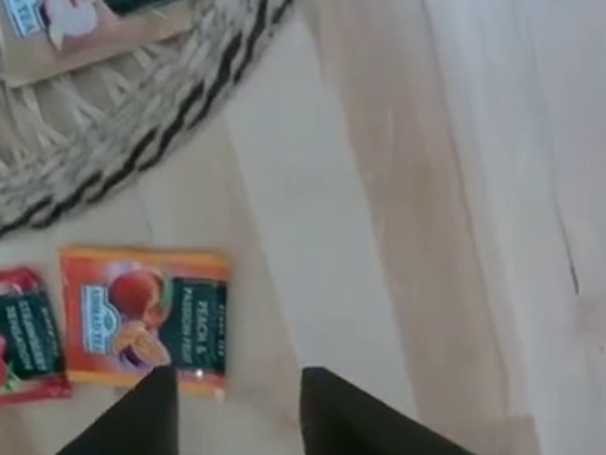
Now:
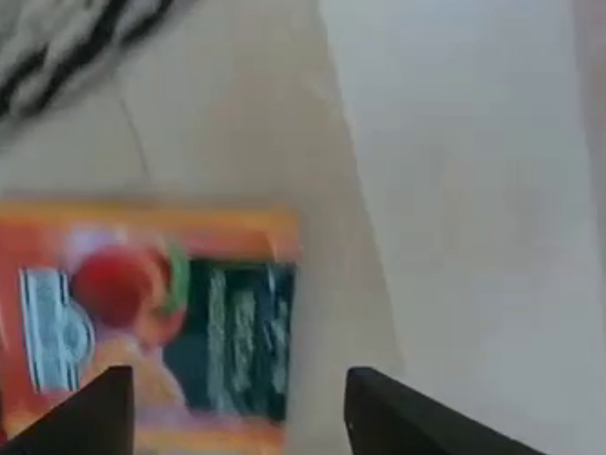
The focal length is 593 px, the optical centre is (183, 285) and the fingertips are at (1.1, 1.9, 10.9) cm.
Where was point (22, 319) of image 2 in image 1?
[81, 312]
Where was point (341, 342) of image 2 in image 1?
[254, 327]
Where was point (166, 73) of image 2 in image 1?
[160, 184]
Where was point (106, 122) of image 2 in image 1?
[130, 208]
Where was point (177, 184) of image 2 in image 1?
[166, 241]
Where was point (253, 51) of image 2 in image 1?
[204, 175]
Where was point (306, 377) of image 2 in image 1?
[236, 348]
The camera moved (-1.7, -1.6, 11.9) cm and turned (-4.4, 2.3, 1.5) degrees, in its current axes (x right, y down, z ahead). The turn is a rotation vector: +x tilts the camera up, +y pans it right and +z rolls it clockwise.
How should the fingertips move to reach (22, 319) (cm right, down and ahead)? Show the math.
In image 1: (81, 312)
Lens distortion: small
Without the rotation = (81, 312) rotated by (4.4, -2.3, -1.5) degrees = (57, 269)
Shift in y = 269 − 319 = -50 px
Pixels from centre = 269 − 285 = -16 px
Depth = (focal length × move down − pixels from centre × move ahead) / shift = (593 × (-1.6) − (-16) × 11.9) / (-50) = (-948.8 − (-190.4)) / (-50) = -758.4 / (-50) = 15.2 cm
Right of the camera = (x − centre x) × depth / focal length = (22 − 183) × 15.2 / 593 = -4.1 cm
Down from the camera = (y − centre y) × depth / focal length = (319 − 285) × 15.2 / 593 = 0.9 cm
From the fingertips = (right, down, depth) − fingertips = (-4.1, 0.9, 15.2) − (1.1, 1.9, 10.9) = (-5.2, -1.0, 4.3) cm
Between the fingers? no
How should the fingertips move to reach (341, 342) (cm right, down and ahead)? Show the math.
In image 1: (254, 327)
Lens distortion: small
Without the rotation = (254, 327) rotated by (4.4, -2.3, -1.5) degrees = (230, 280)
Shift in x = 230 − 341 = -111 px
Pixels from centre = 230 − 183 = 47 px
Depth = (focal length × move right − pixels from centre × move ahead) / shift = (593 × (-1.7) − 47 × 11.9) / (-111) = (-1008.1 − 559.3) / (-111) = -1567.4 / (-111) = 14.1 cm
Right of the camera = (x − centre x) × depth / focal length = (341 − 183) × 14.1 / 593 = 3.8 cm
Down from the camera = (y − centre y) × depth / focal length = (342 − 285) × 14.1 / 593 = 1.4 cm
From the fingertips = (right, down, depth) − fingertips = (3.8, 1.4, 14.1) − (1.1, 1.9, 10.9) = (2.7, -0.5, 3.2) cm
Between the fingers? no
